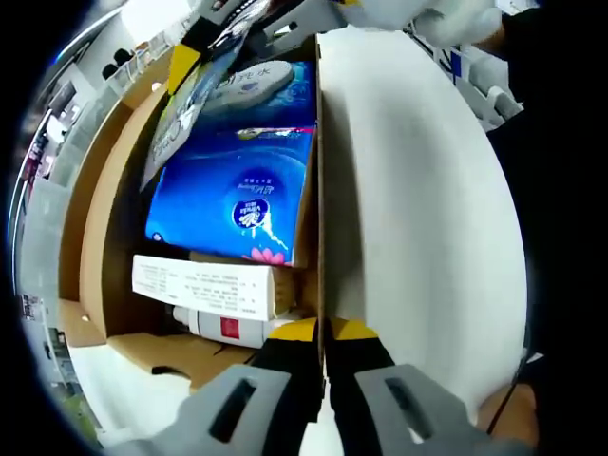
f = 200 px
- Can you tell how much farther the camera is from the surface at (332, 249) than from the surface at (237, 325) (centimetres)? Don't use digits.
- Four centimetres.
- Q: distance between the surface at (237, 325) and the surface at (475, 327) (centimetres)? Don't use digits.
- Twenty-one centimetres.
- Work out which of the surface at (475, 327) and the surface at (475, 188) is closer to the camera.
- The surface at (475, 327).
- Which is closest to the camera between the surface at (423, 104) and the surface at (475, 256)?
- The surface at (475, 256).
